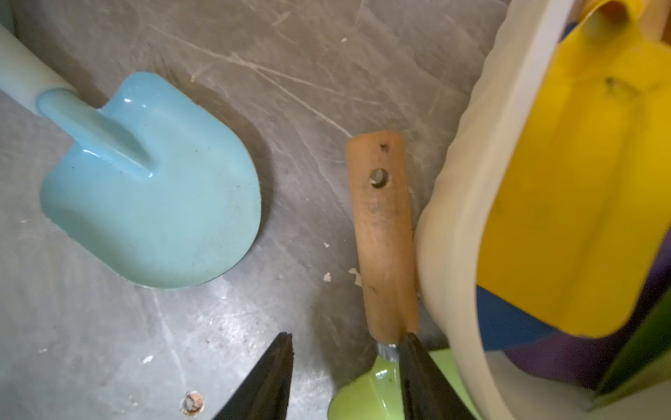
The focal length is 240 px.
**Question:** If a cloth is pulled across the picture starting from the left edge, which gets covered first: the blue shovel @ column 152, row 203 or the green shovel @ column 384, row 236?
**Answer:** the blue shovel

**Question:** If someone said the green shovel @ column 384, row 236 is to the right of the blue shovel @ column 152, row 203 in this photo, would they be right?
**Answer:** yes

